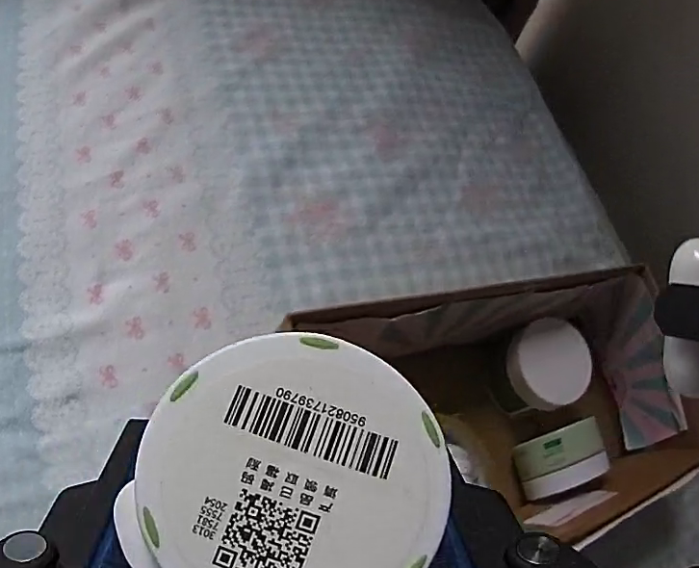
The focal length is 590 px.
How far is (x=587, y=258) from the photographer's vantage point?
0.573 metres

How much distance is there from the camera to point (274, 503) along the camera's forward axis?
7.1 cm

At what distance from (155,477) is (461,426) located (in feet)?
1.176

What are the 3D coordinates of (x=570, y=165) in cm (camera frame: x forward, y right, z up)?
(62.5, 24.9, 13.2)

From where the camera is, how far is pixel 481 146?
59.6 cm

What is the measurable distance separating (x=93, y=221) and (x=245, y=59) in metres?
0.230

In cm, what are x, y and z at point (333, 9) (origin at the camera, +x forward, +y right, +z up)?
(61.4, -1.2, 30.6)

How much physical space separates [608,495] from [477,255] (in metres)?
0.239

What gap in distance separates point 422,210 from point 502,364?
153 mm

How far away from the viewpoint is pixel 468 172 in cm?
56.9

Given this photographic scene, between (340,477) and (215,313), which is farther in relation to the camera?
(215,313)

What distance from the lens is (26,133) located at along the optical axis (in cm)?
42.1

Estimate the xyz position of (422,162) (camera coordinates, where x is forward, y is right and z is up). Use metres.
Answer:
(0.551, 0.070, 0.115)

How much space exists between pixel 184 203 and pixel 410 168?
0.213 metres

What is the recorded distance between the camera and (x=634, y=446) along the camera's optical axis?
18.20 inches

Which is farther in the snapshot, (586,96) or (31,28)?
(586,96)

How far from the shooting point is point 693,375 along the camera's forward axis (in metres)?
0.186

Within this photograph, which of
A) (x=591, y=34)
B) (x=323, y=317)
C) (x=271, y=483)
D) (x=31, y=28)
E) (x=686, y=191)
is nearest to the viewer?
(x=271, y=483)

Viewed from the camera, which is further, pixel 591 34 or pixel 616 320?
pixel 591 34

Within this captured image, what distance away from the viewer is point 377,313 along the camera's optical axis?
0.351 meters

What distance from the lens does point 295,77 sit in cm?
54.7

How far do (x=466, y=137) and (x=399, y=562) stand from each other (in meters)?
0.565

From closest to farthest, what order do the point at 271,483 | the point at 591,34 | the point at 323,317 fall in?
the point at 271,483, the point at 323,317, the point at 591,34
